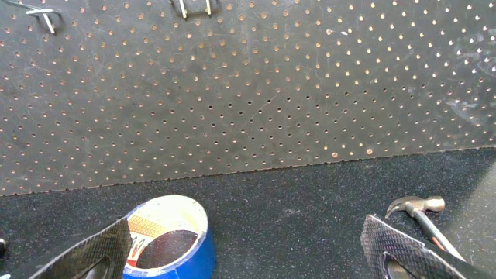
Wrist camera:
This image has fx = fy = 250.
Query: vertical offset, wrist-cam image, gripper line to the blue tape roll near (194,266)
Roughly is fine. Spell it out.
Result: down: one hundred twenty-two millimetres
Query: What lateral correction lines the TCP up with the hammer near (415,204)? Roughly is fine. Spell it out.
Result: right: one hundred eighty-one millimetres
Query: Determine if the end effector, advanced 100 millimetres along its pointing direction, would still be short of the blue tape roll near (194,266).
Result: no
